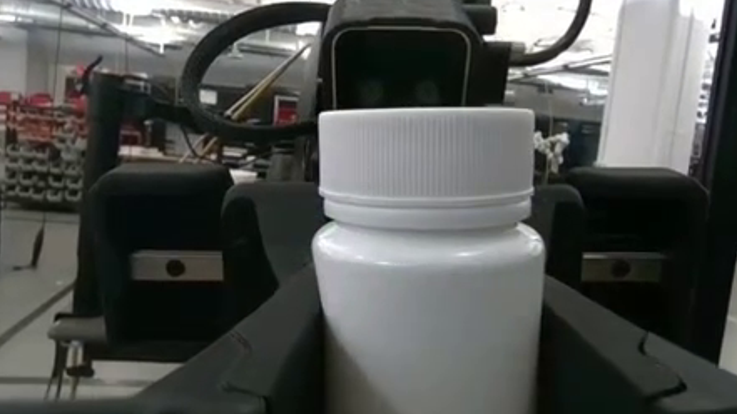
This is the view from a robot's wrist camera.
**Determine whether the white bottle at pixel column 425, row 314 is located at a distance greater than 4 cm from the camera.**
yes

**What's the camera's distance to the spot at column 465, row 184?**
7.8 cm

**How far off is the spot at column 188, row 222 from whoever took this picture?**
16.5 cm

